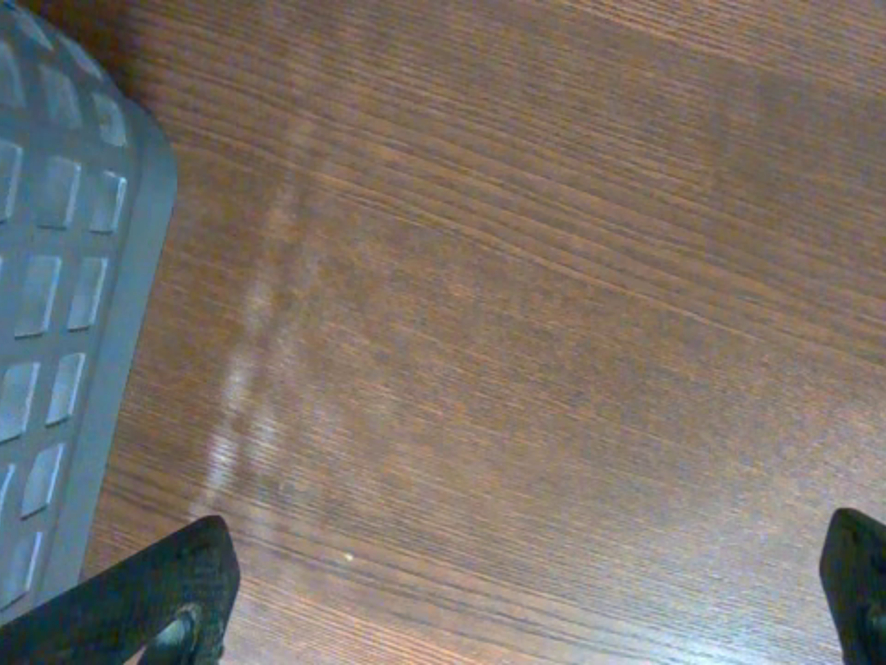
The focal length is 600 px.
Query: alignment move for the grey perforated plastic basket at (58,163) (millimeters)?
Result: Jog 146 millimetres left and 39 millimetres up.
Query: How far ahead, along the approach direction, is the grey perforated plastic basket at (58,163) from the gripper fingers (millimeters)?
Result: Approx. 117 millimetres.
